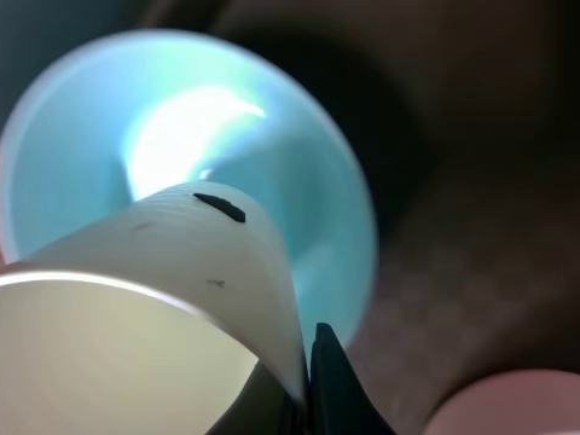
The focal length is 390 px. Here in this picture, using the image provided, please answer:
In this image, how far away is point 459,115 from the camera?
0.14 metres

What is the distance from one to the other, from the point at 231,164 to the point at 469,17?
93mm

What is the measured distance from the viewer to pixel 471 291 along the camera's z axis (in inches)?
6.03

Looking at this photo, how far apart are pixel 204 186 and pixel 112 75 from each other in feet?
0.15

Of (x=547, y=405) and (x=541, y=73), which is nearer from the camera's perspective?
(x=541, y=73)

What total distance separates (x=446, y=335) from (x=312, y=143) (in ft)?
0.32

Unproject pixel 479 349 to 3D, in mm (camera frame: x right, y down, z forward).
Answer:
(79, 55, 160)

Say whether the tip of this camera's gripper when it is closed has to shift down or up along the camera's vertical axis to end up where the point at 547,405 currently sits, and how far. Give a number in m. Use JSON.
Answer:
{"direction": "down", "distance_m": 0.044}

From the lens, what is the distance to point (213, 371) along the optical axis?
0.380 feet

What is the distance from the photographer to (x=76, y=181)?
12.9 cm

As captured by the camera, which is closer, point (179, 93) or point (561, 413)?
point (179, 93)

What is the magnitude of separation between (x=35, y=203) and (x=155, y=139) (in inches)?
1.66

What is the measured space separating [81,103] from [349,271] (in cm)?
10.5

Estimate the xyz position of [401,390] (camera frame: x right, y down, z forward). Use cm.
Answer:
(5.0, 7.7, 17.2)

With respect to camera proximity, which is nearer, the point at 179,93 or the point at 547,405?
the point at 179,93

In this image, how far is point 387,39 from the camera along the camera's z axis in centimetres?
13.1

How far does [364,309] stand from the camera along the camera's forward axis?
0.16 metres

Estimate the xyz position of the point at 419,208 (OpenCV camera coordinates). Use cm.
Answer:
(4.9, -0.3, 14.6)

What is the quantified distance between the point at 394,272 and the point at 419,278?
0.40 inches

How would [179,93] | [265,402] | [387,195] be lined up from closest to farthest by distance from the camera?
[265,402] → [179,93] → [387,195]

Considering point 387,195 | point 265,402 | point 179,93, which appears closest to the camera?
point 265,402

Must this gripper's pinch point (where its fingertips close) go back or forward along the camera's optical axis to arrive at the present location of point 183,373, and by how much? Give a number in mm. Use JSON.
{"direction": "forward", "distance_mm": 20}

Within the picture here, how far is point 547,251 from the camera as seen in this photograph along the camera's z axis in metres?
0.14

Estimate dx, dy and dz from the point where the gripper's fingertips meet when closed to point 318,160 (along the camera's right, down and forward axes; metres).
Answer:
(0.008, -0.054, 0.036)

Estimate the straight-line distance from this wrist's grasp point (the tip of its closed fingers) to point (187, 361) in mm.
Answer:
39

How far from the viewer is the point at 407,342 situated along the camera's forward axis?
0.538ft

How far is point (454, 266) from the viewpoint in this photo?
0.496 ft
